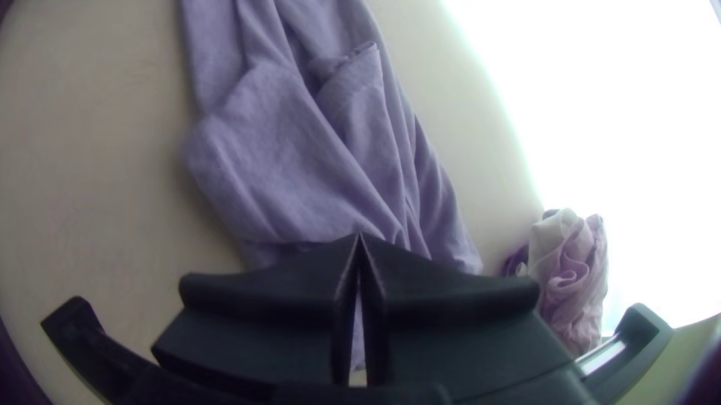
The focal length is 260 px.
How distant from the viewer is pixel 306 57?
7.36 inches

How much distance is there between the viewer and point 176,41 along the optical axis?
145 millimetres

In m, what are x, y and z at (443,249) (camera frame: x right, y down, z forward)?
(0.069, 0.065, 0.201)

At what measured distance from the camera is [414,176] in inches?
7.86

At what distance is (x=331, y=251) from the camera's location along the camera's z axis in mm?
74

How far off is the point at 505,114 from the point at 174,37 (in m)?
0.454

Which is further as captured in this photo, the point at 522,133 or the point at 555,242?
the point at 522,133

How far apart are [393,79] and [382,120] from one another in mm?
46

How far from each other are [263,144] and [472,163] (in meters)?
0.237

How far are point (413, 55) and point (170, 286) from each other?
12.63 inches

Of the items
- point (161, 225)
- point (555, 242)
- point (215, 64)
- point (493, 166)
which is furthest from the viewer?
point (493, 166)

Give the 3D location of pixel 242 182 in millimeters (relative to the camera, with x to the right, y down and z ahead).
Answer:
(-67, 6, 136)

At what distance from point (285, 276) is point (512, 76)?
571mm

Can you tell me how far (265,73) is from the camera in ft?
0.511

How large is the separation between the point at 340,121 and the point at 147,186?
140mm

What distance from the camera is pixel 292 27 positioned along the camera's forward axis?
0.615 feet

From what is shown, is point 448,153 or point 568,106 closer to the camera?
point 448,153

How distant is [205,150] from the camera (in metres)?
0.129

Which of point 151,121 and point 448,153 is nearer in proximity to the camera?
point 151,121

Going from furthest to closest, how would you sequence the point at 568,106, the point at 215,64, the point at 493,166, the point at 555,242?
the point at 568,106 > the point at 493,166 > the point at 555,242 > the point at 215,64

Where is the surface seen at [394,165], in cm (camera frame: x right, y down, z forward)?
(2.4, -0.5, 18.6)

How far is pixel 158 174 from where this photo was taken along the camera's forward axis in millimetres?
128

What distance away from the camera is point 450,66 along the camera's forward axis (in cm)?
31.7
